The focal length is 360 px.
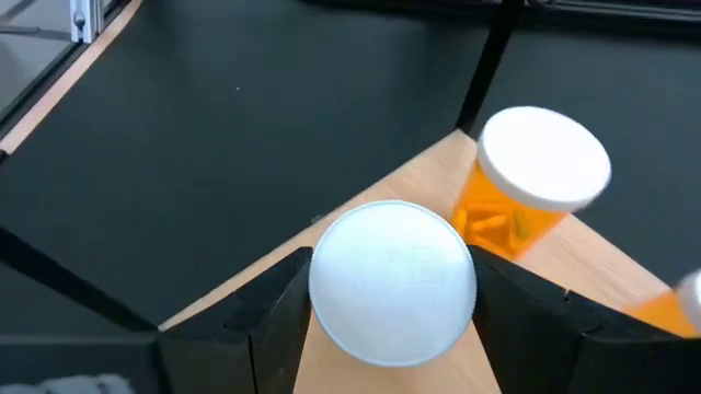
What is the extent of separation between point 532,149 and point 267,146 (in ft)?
0.639

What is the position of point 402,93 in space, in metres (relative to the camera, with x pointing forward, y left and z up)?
(0.309, -0.043, 0.092)

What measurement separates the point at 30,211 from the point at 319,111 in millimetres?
213

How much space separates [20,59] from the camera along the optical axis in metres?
0.324

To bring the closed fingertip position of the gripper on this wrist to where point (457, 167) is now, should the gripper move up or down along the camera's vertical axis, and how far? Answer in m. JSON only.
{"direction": "up", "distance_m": 0.036}

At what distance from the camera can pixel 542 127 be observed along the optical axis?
13.1 centimetres

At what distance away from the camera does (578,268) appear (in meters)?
0.172

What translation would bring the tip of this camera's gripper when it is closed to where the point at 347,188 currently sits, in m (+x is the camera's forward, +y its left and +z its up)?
(0.141, 0.014, 0.025)

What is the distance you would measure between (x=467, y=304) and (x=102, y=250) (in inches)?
8.88

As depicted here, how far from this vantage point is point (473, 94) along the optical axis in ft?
0.659

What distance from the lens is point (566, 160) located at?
0.123 metres

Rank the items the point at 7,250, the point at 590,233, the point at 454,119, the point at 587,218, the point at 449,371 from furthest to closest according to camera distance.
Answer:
the point at 454,119
the point at 587,218
the point at 590,233
the point at 449,371
the point at 7,250

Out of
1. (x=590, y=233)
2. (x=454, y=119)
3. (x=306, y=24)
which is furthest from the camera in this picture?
(x=306, y=24)

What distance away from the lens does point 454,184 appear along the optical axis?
198 millimetres

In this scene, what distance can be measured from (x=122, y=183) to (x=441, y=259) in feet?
0.798

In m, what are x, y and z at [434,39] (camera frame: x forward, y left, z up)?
(0.357, -0.082, 0.161)

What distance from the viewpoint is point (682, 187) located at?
0.260 meters

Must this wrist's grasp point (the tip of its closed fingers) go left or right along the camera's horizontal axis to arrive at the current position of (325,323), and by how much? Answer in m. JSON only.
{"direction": "left", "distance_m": 0.017}

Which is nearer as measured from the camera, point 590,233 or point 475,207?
point 475,207

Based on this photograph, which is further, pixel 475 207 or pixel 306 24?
pixel 306 24

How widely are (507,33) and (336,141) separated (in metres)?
0.140

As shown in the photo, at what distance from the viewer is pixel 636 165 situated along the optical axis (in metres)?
0.271

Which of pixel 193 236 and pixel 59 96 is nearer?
pixel 193 236

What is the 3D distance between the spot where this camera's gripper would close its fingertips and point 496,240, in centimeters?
6.3

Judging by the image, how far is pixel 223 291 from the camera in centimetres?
15.7

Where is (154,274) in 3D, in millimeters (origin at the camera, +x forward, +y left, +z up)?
(211, 119, -45)

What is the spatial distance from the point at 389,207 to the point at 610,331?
0.059m
